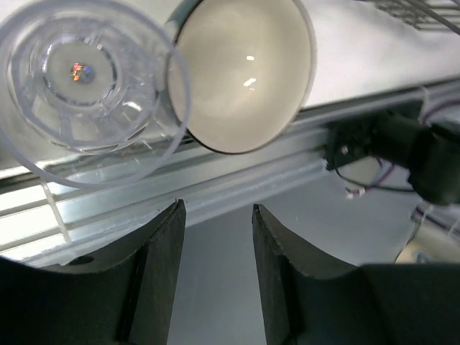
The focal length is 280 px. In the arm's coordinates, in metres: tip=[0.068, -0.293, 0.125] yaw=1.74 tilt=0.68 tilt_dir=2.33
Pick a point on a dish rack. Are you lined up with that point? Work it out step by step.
Dish rack: pixel (425, 14)
Where the gripper would land if lowered straight down: (145, 137)
Error right in the picture ~ 0.342 m
Error up in the picture ~ 0.092 m
Picture right, in the arm's axes = (cos(yaw), sin(yaw)) = (cos(1.74), sin(1.74)) = (-0.168, 0.986)
Picture up, in the arm's axes = (-sin(yaw), cos(yaw)) = (-0.986, -0.168)
Move = error right * picture right + error up * picture up = 0.342 * (-0.168, 0.986) + 0.092 * (-0.986, -0.168) = (-0.148, 0.322) m
New position = tip + move = (0.068, -0.293) + (-0.148, 0.322) = (-0.080, 0.029) m
Distance to move = sqrt((-0.148)**2 + 0.322**2) = 0.354 m
Lined up (within 0.02 m)? 0.354 >= 0.02, so no
